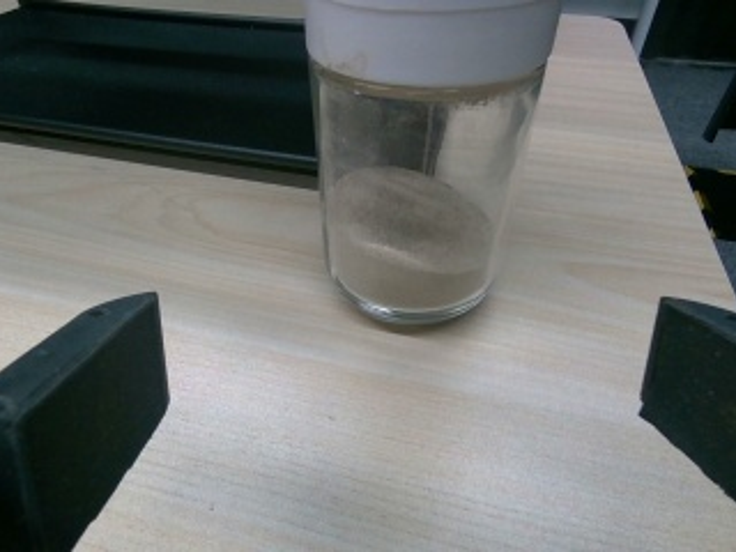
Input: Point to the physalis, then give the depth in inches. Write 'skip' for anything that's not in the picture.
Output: skip
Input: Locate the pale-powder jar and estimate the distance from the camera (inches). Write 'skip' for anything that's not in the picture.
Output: column 412, row 217, 6.2in
